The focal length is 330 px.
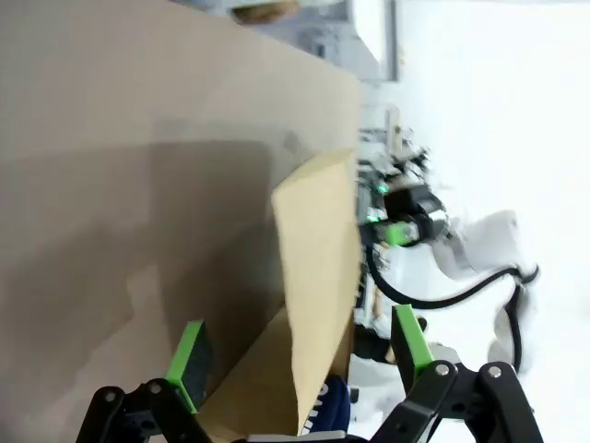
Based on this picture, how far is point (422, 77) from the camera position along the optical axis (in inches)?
128.04

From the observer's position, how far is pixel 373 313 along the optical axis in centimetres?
285.9

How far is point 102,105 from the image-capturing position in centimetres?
12.9

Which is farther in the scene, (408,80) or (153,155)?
(408,80)

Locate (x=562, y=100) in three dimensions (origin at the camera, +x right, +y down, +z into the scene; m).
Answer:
(3.009, -1.426, 2.722)

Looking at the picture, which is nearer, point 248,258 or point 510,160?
point 248,258

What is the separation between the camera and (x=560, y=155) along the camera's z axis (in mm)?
2932

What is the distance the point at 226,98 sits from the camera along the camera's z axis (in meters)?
0.229

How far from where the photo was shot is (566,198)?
9.951 ft

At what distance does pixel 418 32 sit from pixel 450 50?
403 millimetres

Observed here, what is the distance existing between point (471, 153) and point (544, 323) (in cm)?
238.2

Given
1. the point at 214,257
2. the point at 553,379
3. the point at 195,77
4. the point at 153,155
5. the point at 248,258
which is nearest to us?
the point at 153,155

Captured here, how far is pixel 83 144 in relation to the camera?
0.123 meters

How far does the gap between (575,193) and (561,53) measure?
1.651 m

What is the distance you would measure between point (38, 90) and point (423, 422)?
173mm

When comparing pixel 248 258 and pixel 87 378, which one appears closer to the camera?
pixel 87 378

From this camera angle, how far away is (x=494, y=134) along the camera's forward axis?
3.193 m

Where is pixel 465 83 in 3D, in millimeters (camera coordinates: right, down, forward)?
(1852, -1568, 3125)

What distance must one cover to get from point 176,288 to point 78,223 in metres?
0.087

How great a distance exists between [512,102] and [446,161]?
1054mm

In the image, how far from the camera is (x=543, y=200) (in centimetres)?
316.9

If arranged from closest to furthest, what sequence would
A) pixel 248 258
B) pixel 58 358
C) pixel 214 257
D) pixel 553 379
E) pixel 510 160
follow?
pixel 58 358 < pixel 214 257 < pixel 248 258 < pixel 553 379 < pixel 510 160

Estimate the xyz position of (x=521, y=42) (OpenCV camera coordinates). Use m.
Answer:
(2.497, -2.036, 2.711)
